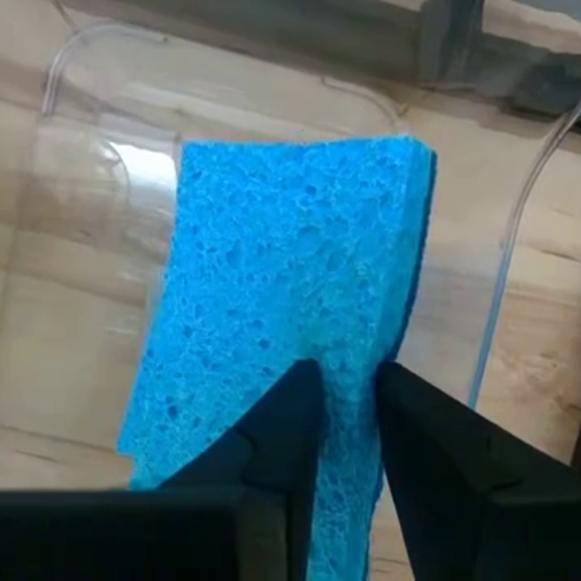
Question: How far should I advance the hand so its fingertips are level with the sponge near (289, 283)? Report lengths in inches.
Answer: 0.3 inches

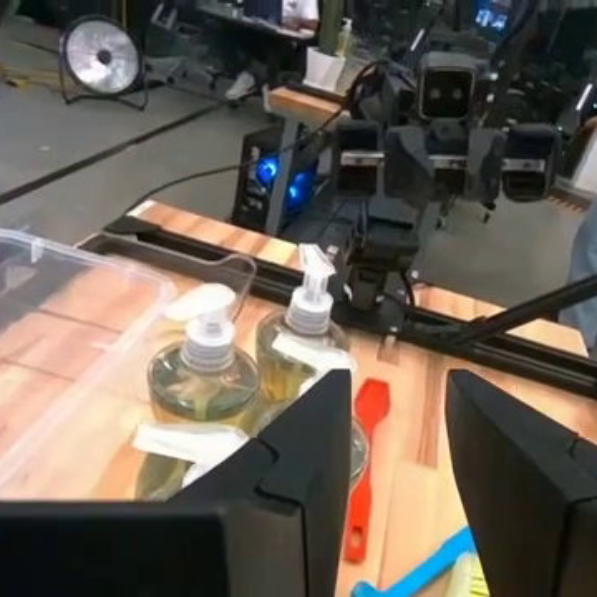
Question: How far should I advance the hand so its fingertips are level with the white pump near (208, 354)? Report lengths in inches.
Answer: 6.2 inches

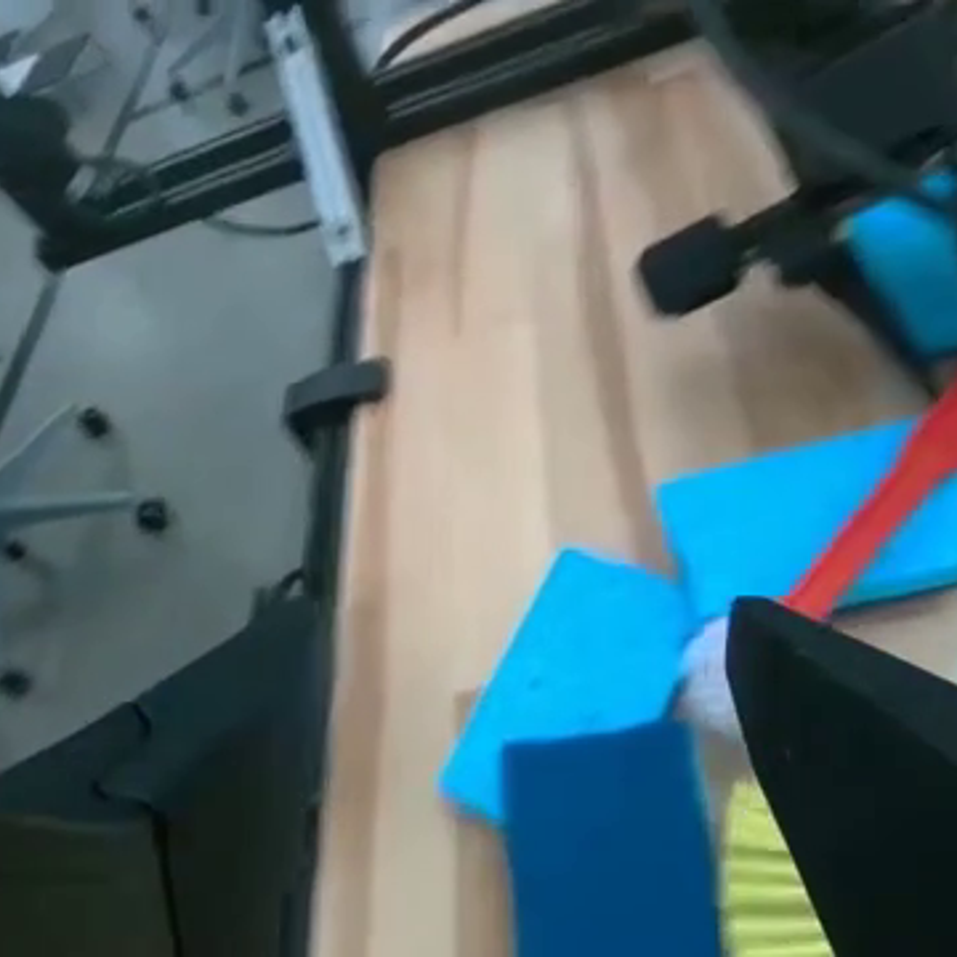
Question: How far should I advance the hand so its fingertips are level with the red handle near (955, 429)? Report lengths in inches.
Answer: 7.6 inches

